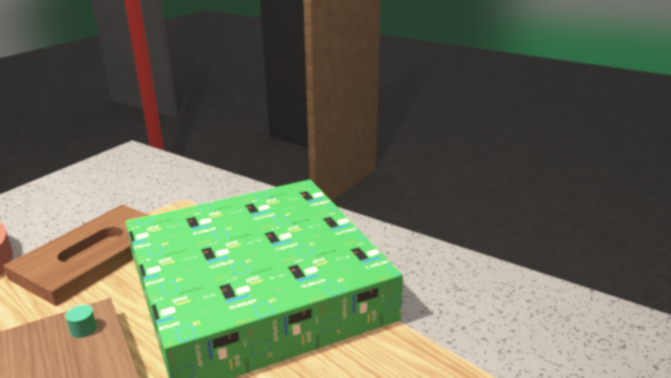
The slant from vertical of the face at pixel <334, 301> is 1°.
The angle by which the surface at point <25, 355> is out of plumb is 90°.
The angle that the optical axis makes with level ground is 28°.
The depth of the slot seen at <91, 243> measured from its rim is 1.1 cm.
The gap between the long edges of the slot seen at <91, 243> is 2.5 cm.
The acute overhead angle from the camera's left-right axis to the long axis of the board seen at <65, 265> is 57°.
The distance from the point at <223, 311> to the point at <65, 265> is 18.3 cm.
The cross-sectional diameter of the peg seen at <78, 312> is 1.8 cm.
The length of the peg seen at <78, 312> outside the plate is 1.5 cm.
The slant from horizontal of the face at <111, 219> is 0°.
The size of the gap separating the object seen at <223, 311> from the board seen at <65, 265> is 0.5 cm.
